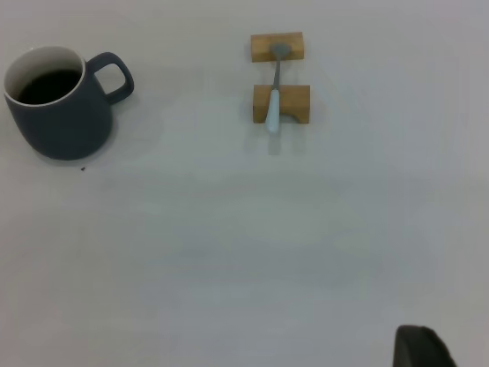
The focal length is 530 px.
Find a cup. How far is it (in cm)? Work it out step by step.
Position in the image: (58, 115)
Edges: (60, 160), (72, 50)
Apparent span = sqrt((72 - 60)^2 + (160 - 50)^2) = 111 px
Actual span ≈ 11.3 cm
Distance = focal length * actual span / apparent span = 530 * 11.3 / 111 = 54.0 cm
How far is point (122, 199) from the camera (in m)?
0.54
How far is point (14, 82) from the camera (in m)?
0.52
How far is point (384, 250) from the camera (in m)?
0.51
